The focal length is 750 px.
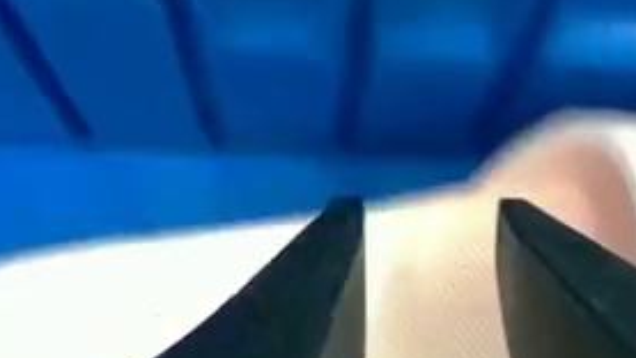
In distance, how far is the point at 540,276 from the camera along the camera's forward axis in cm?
8.6

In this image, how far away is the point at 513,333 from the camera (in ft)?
0.32

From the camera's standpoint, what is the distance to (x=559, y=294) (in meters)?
0.08

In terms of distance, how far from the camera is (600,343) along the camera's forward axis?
0.234 ft

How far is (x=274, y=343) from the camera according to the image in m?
0.07

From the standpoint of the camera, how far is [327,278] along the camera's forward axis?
0.08m

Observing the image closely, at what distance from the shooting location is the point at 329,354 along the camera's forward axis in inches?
2.62
